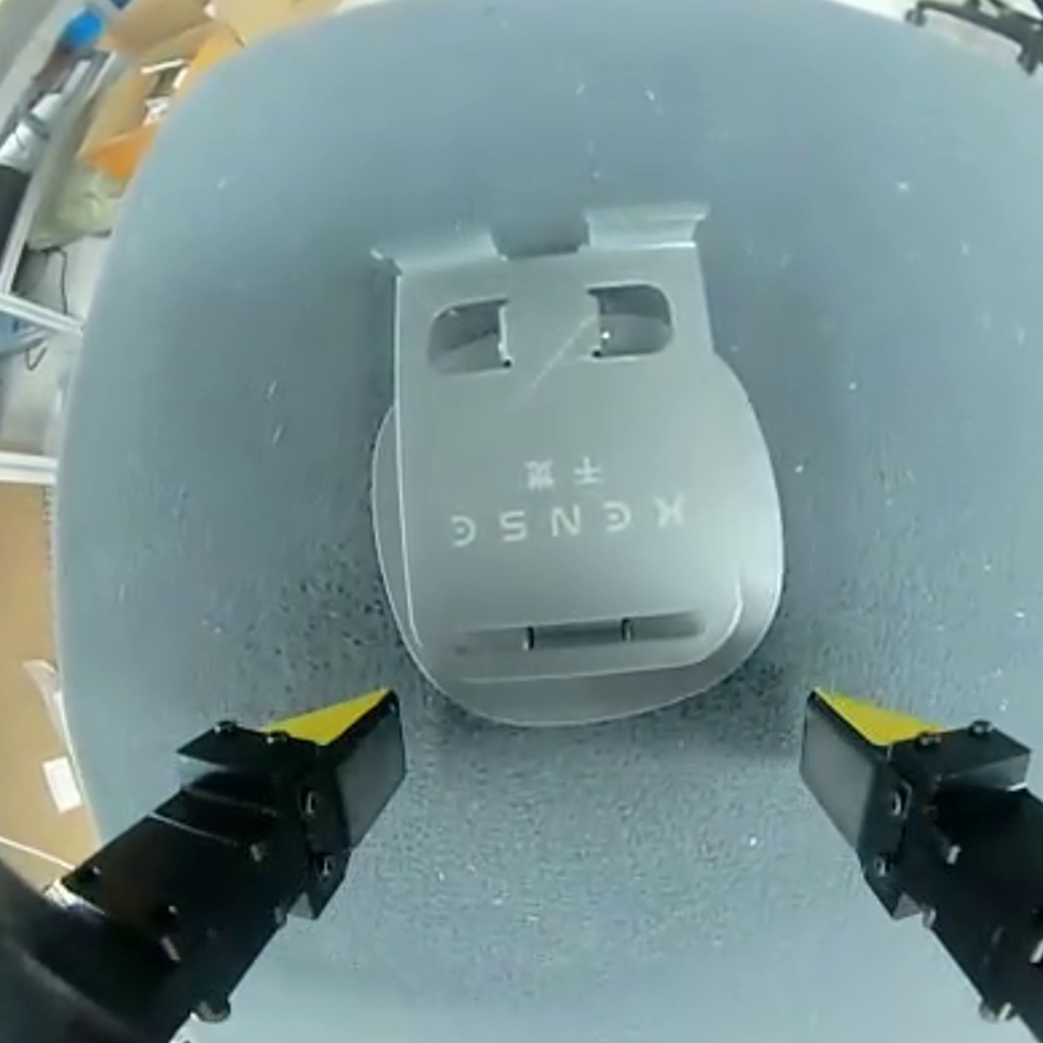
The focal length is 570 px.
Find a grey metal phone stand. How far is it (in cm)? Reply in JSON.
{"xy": [577, 502], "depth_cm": 9.7}
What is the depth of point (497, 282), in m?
0.100
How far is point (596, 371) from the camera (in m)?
0.099
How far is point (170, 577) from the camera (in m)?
0.119
